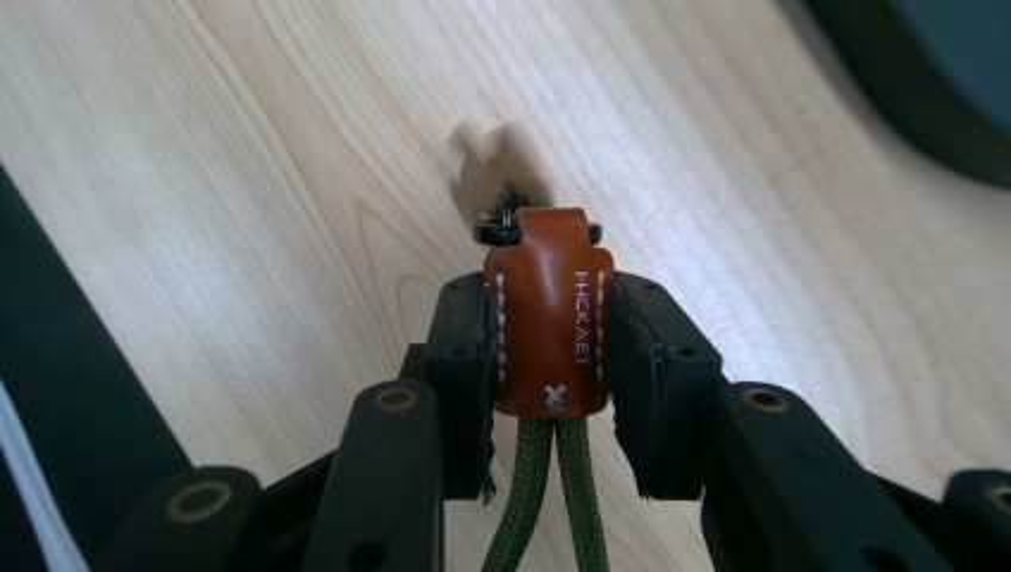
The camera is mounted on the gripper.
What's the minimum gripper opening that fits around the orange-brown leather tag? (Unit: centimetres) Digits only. 2.0
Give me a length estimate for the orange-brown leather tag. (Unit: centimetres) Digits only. 3.8
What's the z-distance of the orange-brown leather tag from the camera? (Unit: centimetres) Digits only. 9.4
